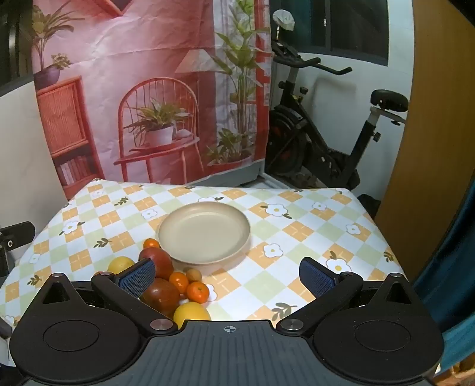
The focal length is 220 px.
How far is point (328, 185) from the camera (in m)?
1.28
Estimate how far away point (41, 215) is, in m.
1.01
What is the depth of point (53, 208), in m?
1.05
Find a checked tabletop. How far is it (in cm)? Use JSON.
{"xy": [297, 228], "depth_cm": 49.3}
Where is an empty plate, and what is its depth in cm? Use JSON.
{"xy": [204, 230], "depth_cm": 49.4}
